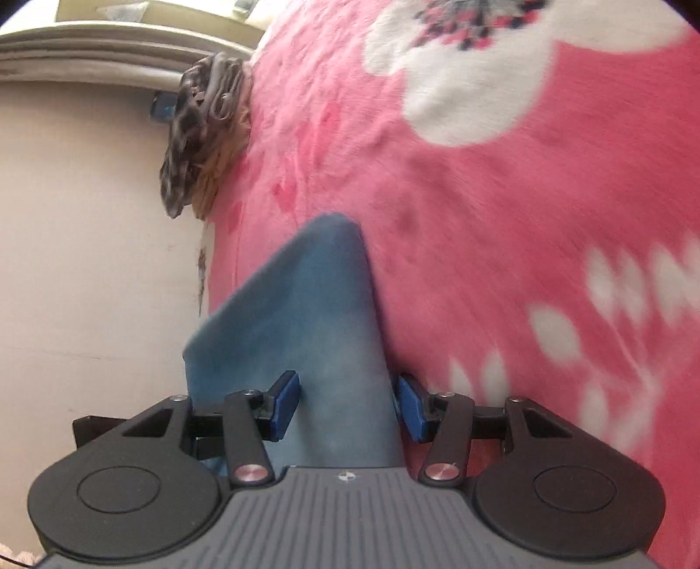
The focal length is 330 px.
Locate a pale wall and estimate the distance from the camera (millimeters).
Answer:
[87, 263], 894 millimeters

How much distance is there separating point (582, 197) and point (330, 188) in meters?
0.156

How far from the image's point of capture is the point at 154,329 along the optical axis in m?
1.016

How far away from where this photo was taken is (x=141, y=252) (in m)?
1.052

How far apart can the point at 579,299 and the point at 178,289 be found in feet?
4.121

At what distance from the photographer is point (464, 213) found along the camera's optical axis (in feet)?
0.398

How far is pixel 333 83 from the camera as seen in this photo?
23.1cm

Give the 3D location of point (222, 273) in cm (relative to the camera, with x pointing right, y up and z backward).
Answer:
(-15.2, 3.0, -37.5)

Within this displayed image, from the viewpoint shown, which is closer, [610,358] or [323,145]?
[610,358]

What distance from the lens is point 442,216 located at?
13.0cm

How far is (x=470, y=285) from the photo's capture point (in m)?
0.117

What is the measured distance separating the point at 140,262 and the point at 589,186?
1.291 meters

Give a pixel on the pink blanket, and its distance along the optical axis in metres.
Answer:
(503, 228), 0.106 metres

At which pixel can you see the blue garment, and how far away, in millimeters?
(314, 314), 153 millimeters

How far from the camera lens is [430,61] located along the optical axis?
0.144 meters

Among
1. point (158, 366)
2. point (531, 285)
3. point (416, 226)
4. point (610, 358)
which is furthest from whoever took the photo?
point (158, 366)

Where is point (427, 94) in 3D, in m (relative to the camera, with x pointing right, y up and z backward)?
(0.041, 0.106, -0.144)

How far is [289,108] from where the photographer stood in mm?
301

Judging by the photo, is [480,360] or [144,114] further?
[144,114]

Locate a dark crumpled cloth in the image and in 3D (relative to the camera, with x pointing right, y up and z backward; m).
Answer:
(201, 131), at (-0.200, 0.225, -0.370)

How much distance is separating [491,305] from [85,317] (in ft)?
3.953
